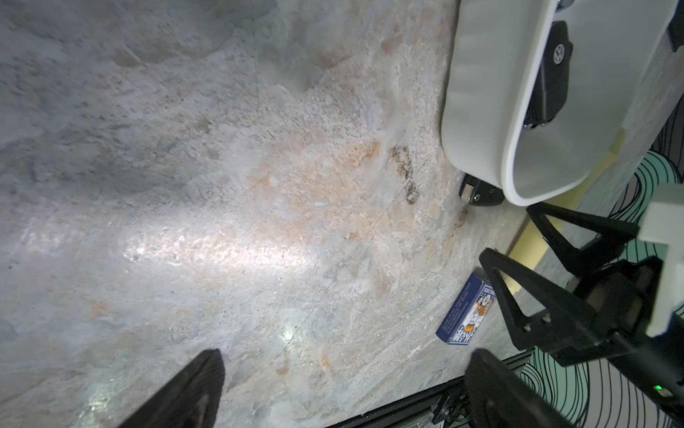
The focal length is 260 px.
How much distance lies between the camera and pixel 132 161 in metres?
0.115

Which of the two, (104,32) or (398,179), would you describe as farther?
(398,179)

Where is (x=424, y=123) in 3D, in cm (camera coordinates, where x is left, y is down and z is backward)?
(-6.1, -6.3, -19.2)

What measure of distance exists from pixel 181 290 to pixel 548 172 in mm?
283

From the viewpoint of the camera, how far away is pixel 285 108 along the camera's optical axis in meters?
0.139

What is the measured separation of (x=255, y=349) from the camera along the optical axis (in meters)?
0.193

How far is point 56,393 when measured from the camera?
0.443ft

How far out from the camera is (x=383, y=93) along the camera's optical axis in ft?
0.544

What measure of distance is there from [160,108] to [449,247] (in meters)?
0.264

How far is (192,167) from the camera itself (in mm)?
128

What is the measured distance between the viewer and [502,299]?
240 mm

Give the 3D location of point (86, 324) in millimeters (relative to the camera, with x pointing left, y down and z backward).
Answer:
(129, 52, -130)

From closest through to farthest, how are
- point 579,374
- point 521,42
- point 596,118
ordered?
point 521,42
point 596,118
point 579,374

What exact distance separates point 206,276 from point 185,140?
74mm

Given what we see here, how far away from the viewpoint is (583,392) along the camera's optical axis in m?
0.604

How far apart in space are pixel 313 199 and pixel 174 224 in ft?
0.255

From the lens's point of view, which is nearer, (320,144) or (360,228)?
(320,144)

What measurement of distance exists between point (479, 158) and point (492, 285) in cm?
13.9

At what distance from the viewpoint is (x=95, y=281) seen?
125 mm

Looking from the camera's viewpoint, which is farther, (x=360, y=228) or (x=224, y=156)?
(x=360, y=228)

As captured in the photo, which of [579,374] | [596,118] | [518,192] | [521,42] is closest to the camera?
[521,42]

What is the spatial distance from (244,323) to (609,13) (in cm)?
35.5

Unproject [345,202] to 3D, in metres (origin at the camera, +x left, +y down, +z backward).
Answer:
(-0.002, -0.008, -0.183)
